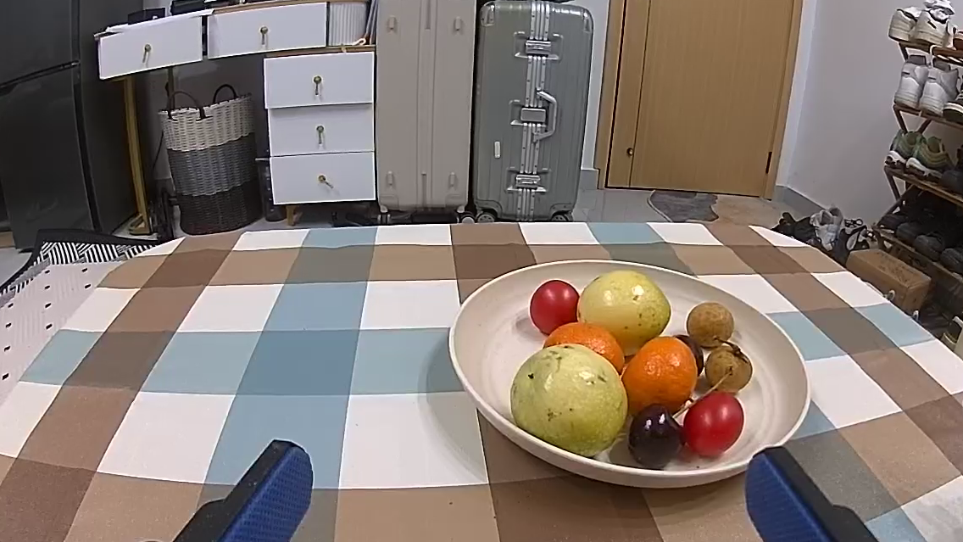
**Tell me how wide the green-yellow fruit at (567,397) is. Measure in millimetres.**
roughly 56 mm

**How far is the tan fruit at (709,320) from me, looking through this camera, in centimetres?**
roughly 34.6 cm

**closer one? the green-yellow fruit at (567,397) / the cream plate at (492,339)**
the green-yellow fruit

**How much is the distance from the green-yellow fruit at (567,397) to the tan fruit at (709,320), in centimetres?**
roughly 16.0 cm

